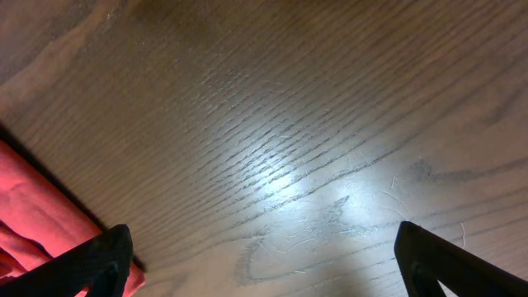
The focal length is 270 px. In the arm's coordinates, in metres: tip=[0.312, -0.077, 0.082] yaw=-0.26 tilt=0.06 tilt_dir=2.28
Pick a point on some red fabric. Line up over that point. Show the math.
Red fabric: pixel (43, 219)
Spot straight below the gripper: (269, 145)
Gap right in the image ~ -0.184 m
Gap up in the image ~ -0.068 m
Image right, in the arm's axes = (cos(yaw), sin(yaw)) = (cos(-0.26), sin(-0.26)) = (0.966, -0.257)
Image up, in the arm's axes = (-sin(yaw), cos(yaw)) = (0.257, 0.966)
Move = gap right * image right + gap up * image up = -0.184 * (0.966, -0.257) + (-0.068) * (0.257, 0.966) = (-0.195, -0.018) m
New position = tip + move = (0.312, -0.077) + (-0.195, -0.018) = (0.117, -0.095) m
Distance to move = sqrt((-0.195)**2 + (-0.018)**2) = 0.196 m
Lined up to begin with (within 0.02 m)? 0.196 >= 0.02, so no
